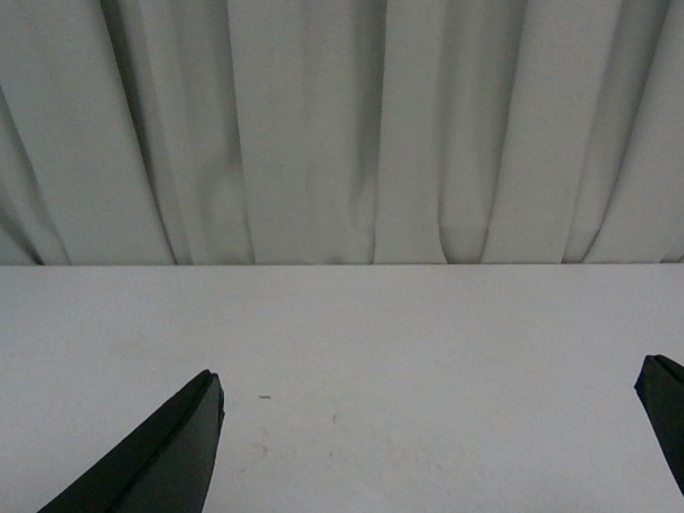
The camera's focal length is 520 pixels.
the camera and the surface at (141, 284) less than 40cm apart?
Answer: No.
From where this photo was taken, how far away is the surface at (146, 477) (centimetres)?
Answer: Somewhere near 7.3cm.
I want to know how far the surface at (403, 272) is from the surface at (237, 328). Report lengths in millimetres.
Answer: ~184mm
